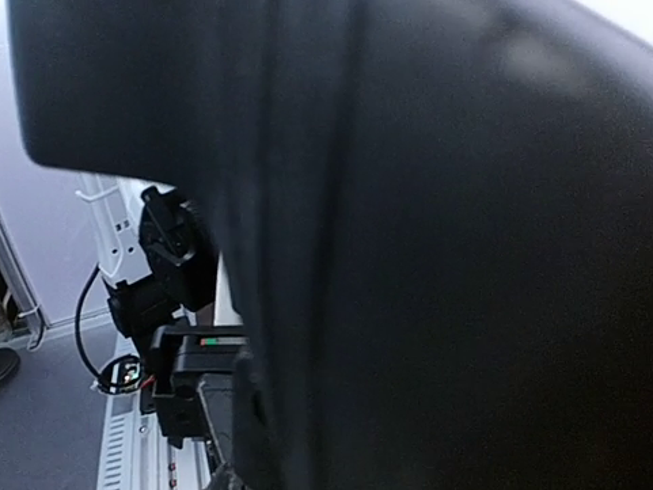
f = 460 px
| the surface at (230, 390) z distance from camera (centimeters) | 14.3 |
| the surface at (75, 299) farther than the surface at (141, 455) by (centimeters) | 28.4 |
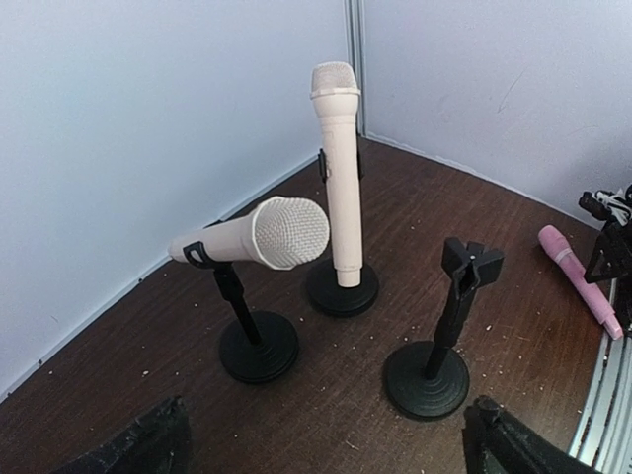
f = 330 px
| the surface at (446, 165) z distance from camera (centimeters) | 73.6 |
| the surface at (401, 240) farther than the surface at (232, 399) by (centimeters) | 17.9 |
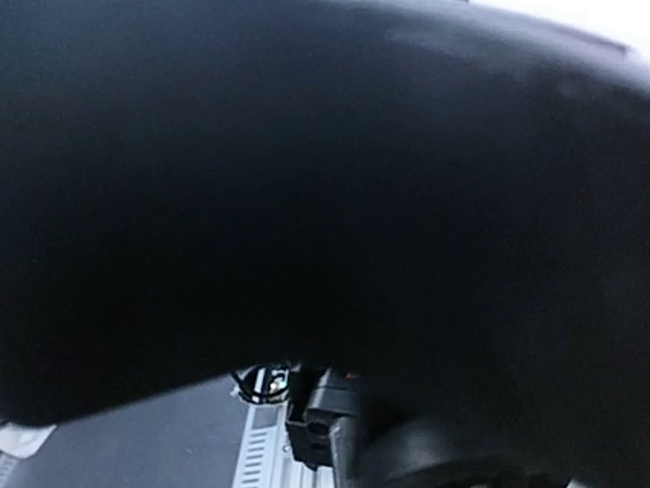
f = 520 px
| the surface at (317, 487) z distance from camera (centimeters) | 43.9 |
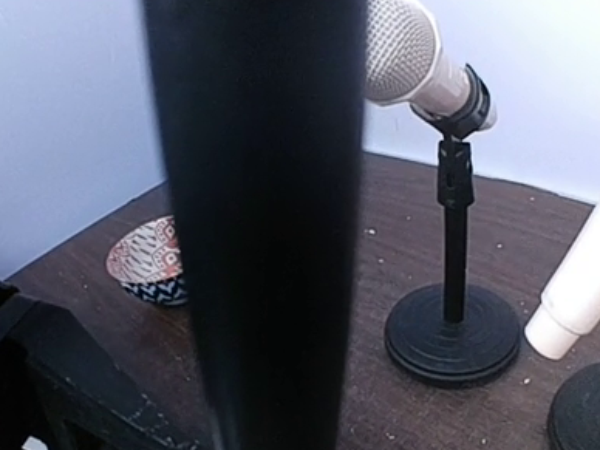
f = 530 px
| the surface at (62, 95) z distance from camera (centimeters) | 68.3 |
